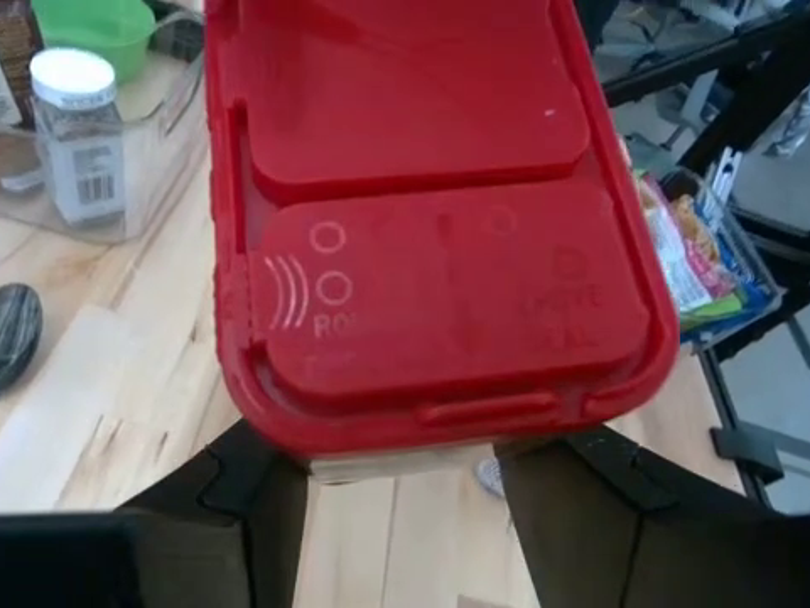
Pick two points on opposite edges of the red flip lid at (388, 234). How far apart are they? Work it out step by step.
Physical span ~ 4.6 cm
Edges: (215, 242), (645, 223)
Apparent span = sqrt((645 - 215)**2 + (242 - 223)**2) = 430 px
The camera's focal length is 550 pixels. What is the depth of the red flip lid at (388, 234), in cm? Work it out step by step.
Distance = focal length * physical span / apparent span = 550 * 4.6 / 430 = 5.9 cm
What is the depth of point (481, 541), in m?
0.328
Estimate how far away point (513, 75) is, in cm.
6.2
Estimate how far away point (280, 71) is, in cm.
6.1
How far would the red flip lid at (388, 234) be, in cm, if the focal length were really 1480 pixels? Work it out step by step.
Distance = focal length * physical span / apparent span = 1480 * 4.6 / 430 = 15.8 cm
